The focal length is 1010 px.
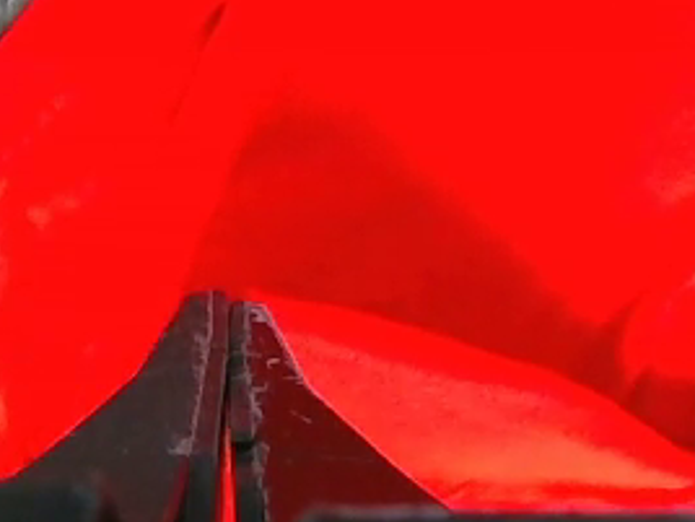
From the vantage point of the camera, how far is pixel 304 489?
79 millimetres

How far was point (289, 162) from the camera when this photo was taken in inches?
10.58

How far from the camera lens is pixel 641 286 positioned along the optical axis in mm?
316

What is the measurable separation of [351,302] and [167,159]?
0.227 ft

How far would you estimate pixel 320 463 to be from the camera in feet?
0.279

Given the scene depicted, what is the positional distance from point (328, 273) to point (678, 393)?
0.127 m

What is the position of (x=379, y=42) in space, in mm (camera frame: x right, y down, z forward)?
(8, -55, 255)

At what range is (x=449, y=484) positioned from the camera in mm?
319

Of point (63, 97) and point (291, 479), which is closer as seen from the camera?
point (291, 479)

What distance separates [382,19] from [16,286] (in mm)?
120

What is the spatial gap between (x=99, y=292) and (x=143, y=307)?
13mm

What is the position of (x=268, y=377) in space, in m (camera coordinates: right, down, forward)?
(-0.008, 0.012, 0.107)

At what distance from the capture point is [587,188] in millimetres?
291

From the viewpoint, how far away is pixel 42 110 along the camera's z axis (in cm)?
24.4

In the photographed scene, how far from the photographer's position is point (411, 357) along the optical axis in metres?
0.300

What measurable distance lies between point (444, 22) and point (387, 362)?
0.099m

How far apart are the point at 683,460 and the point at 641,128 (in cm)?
11.2

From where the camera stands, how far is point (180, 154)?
0.851ft

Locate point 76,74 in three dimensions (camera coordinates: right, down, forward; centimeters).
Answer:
(-6.7, -4.6, 24.2)
